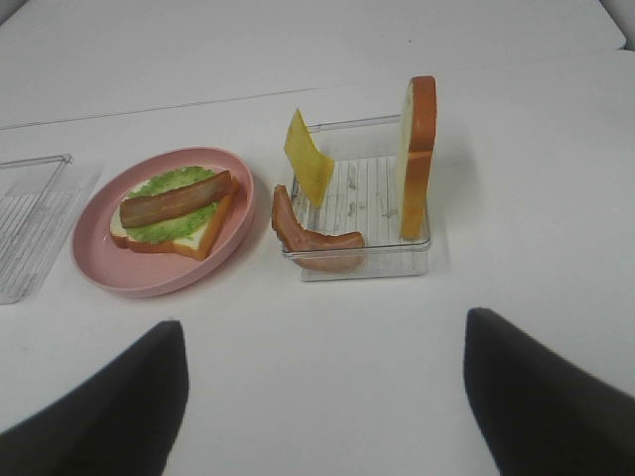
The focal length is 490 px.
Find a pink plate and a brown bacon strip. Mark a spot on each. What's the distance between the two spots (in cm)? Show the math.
Pink plate: at (133, 275), depth ≈ 50.7 cm
Brown bacon strip: at (140, 210), depth ≈ 52.6 cm
Gap in the image plane ≈ 6.6 cm
Depth gap = 52.6 - 50.7 = 1.9 cm
Distance = √(gap in the image plane² + depth gap²) = √(6.6² + 1.9²) = 6.9 cm
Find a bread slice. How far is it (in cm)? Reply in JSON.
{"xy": [418, 126], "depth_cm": 40.1}
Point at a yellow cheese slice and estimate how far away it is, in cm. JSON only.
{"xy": [312, 166], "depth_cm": 54.4}
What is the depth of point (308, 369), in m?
0.410
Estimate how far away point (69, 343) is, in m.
0.471
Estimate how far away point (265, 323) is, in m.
0.446
